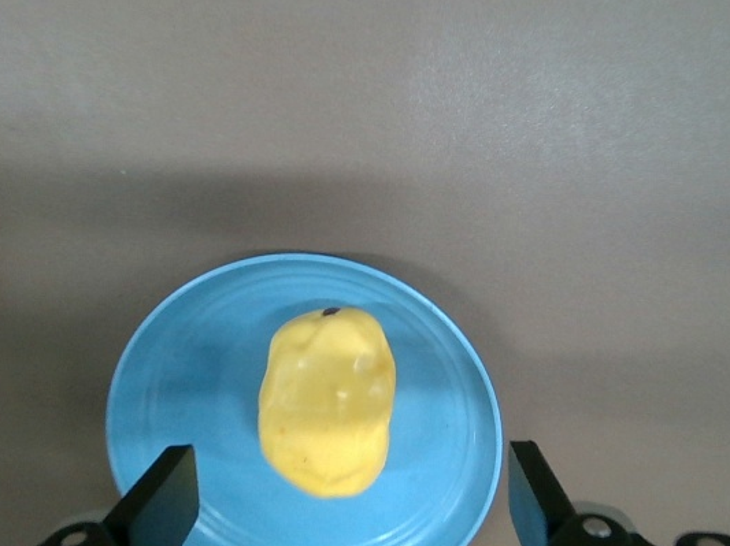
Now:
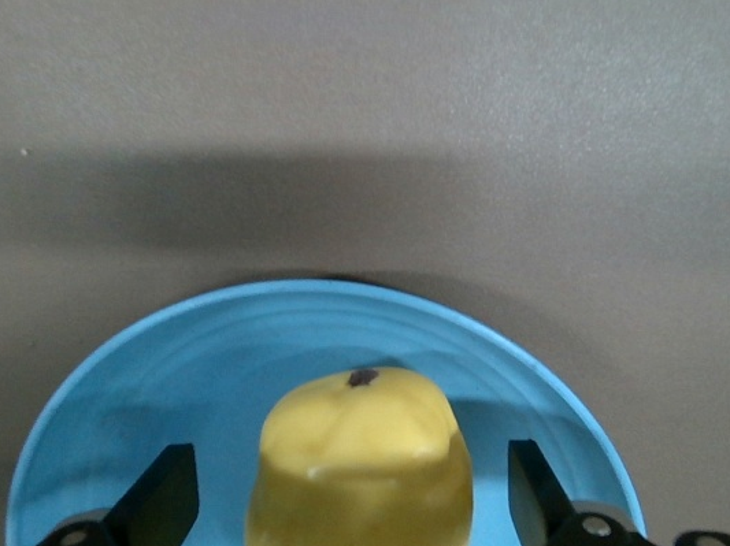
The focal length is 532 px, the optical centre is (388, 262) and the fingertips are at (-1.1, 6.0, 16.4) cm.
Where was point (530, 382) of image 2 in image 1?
[433, 321]
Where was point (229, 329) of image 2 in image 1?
[250, 285]
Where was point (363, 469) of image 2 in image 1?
[328, 357]
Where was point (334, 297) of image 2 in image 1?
[315, 265]
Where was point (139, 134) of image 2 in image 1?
[196, 163]
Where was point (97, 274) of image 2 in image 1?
[165, 250]
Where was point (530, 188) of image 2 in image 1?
[437, 203]
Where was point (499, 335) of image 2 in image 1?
[414, 292]
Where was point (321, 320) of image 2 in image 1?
[308, 281]
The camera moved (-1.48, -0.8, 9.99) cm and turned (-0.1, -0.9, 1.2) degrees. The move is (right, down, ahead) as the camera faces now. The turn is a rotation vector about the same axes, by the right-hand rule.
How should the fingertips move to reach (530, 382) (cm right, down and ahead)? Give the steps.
Same point in image 1: (433, 321)
Lens distortion: small
With the camera's turn undone = (433, 321) rotated by (0.1, 0.9, -1.2) degrees = (443, 319)
Parallax in x = 443 − 530 = -87 px
Pixels from centre = 443 − 388 = 55 px
Depth = (focal length × move right − pixels from centre × move ahead) ÷ parallax = (532 × (-1.48) − 55 × 9.99) ÷ (-87) = (-787.36 − 549.45) ÷ (-87) = -1336.81 ÷ (-87) = 15.4 cm
Right of the camera = (x − centre x) × depth ÷ focal length = (530 − 388) × 15.4 ÷ 532 = 4.1 cm
Down from the camera = (y − centre y) × depth ÷ focal length = (382 − 262) × 15.4 ÷ 532 = 3.5 cm
Offset = (right, down, depth) − fingertips = (4.1, 3.5, 15.4) − (-1.1, 6.0, 16.4) = (5.2, -2.5, -1.0) cm
Between the fingers? no
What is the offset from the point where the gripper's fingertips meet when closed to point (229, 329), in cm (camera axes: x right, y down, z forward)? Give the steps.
Same point in image 1: (250, 285)
Lens distortion: small
With the camera's turn undone = (250, 285) rotated by (0.1, 0.9, -1.2) degrees = (259, 287)
Parallax in y = 287 − 329 = -42 px
Pixels from centre = 287 − 262 = 25 px
Depth = (focal length × move down − pixels from centre × move ahead) ÷ parallax = (532 × (-0.8) − 25 × 9.99) ÷ (-42) = (-425.6 − 249.75) ÷ (-42) = -675.35 ÷ (-42) = 16.1 cm
Right of the camera = (x − centre x) × depth ÷ focal length = (229 − 388) × 16.1 ÷ 532 = -4.8 cm
Down from the camera = (y − centre y) × depth ÷ focal length = (329 − 262) × 16.1 ÷ 532 = 2.0 cm
Offset = (right, down, depth) − fingertips = (-4.8, 2.0, 16.1) − (-1.1, 6.0, 16.4) = (-3.7, -4.0, -0.3) cm
Between the fingers? no
